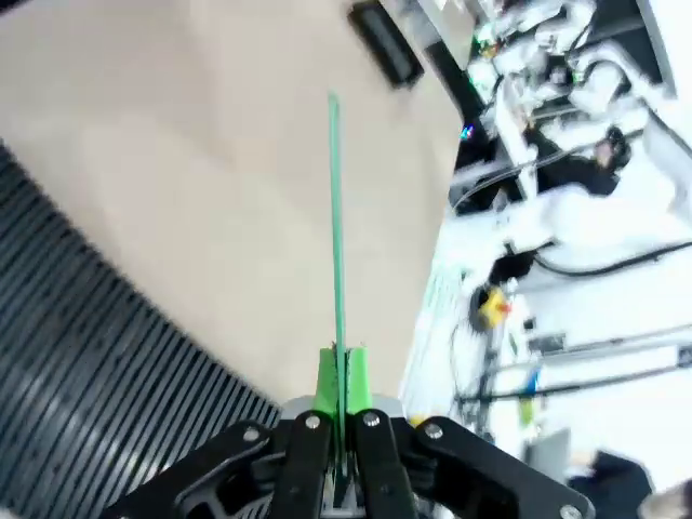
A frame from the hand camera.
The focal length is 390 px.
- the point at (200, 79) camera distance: 33.7 centimetres
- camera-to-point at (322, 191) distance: 44.7 centimetres
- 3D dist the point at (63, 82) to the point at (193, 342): 23.3 centimetres
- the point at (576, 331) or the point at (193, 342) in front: the point at (193, 342)
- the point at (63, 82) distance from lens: 22.7 centimetres
